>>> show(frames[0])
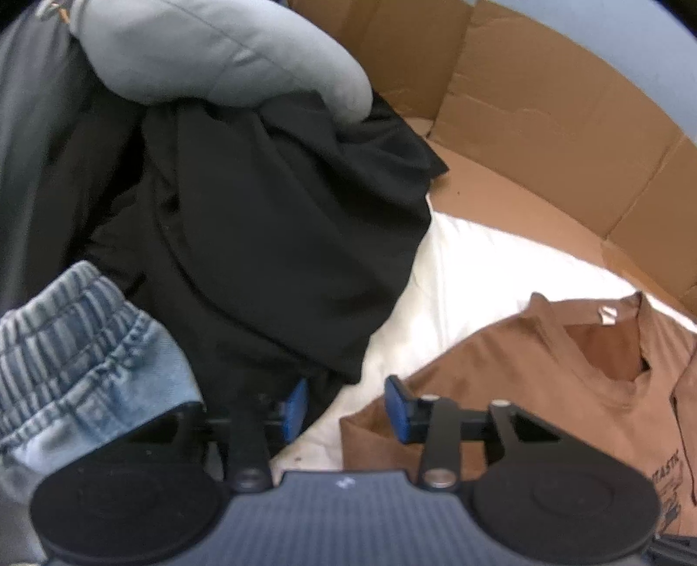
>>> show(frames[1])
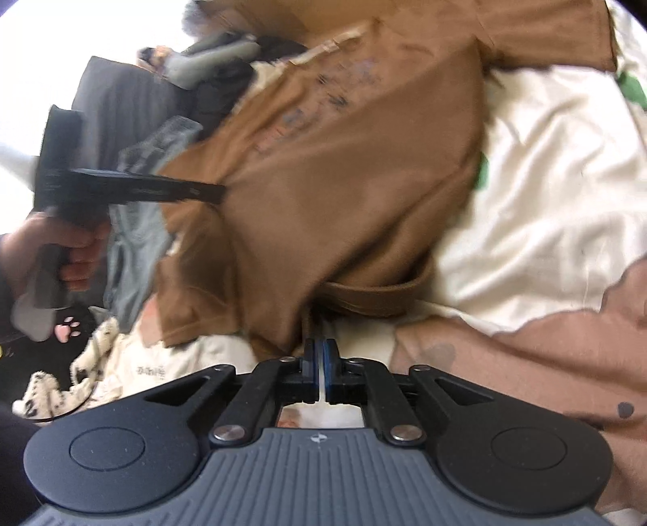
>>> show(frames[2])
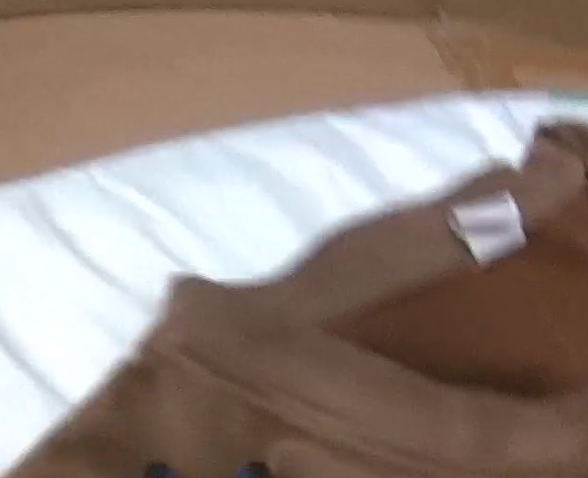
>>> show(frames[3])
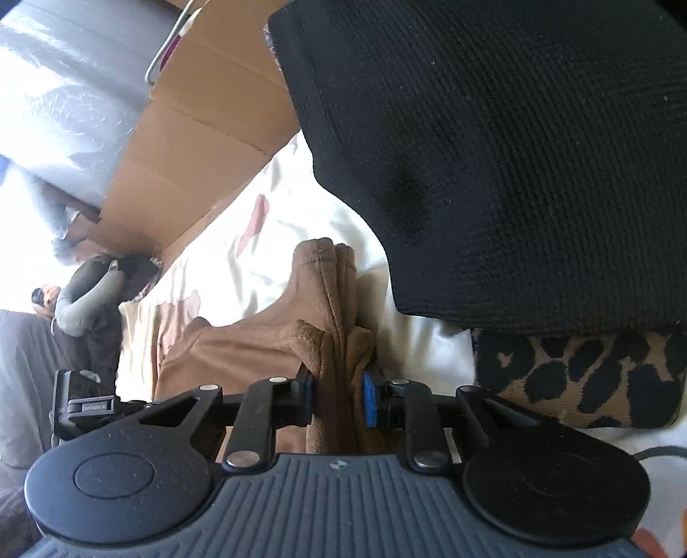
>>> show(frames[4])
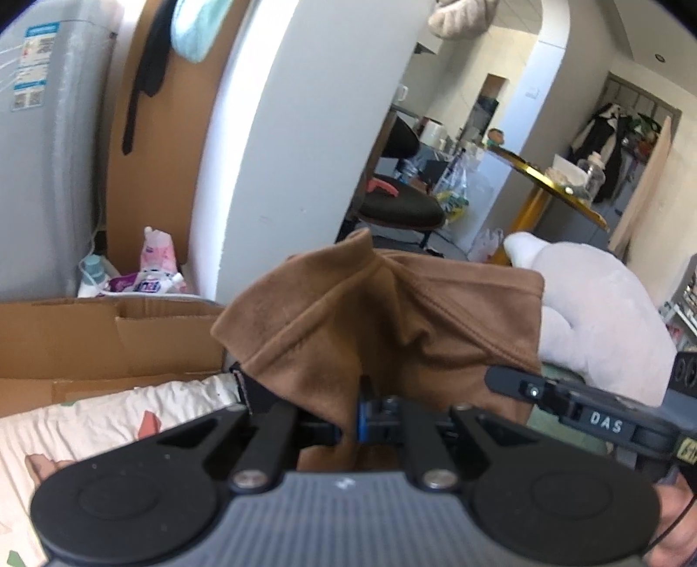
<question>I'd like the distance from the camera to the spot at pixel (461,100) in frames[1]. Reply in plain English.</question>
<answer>Close to 19.5 cm.</answer>
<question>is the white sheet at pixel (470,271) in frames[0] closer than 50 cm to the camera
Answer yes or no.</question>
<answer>yes</answer>
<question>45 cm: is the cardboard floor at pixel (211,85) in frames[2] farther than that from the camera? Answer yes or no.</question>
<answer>no</answer>
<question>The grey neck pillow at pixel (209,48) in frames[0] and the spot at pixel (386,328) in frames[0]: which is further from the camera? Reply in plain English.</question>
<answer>Looks like the spot at pixel (386,328) in frames[0].</answer>
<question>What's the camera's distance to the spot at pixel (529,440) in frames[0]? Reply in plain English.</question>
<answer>I'd estimate 7.8 cm.</answer>
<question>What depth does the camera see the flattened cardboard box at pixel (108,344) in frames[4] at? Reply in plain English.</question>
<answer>53.0 cm.</answer>
